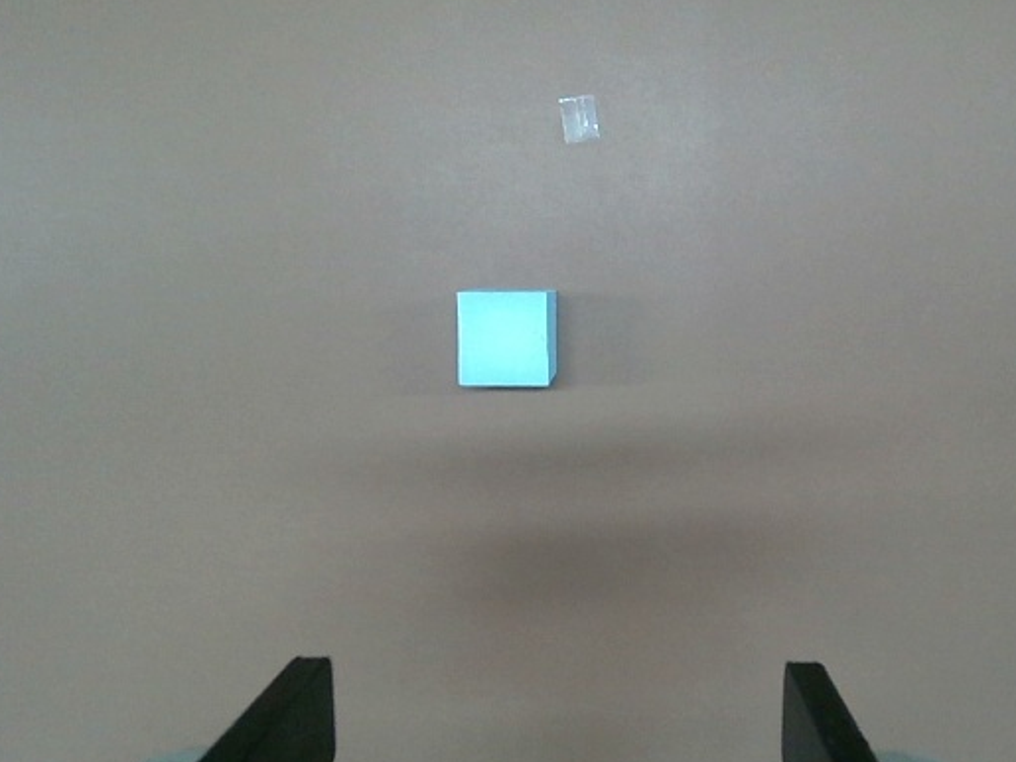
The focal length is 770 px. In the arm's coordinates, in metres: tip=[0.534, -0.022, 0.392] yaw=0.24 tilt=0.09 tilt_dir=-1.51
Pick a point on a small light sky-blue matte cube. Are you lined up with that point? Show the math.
Small light sky-blue matte cube: pixel (506, 324)
Where the gripper would land: (604, 378)
Offset right in the picture ≈ -0.060 m
Offset up in the picture ≈ 0.045 m
Picture right, in the arm's axes = (cos(yaw), sin(yaw)) = (cos(0.24), sin(0.24)) = (0.971, 0.238)
Picture up, in the arm's axes = (-sin(yaw), cos(yaw)) = (-0.238, 0.971)
Move = offset right · picture right + offset up · picture up = -0.060 · (0.971, 0.238) + 0.045 · (-0.238, 0.971) = (-0.069, 0.029) m
Goal = tip + move = (0.534, -0.022) + (-0.069, 0.029) = (0.465, 0.007) m
Length of the move = √((-0.069)² + 0.029²) = 0.075 m
Lined up (within 0.02 m)? 0.075 ≥ 0.02, so no
